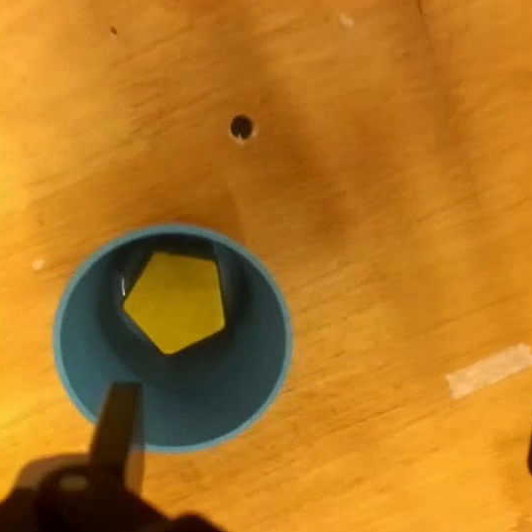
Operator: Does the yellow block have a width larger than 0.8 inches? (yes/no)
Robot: yes
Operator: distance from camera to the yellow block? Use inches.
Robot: 12.4
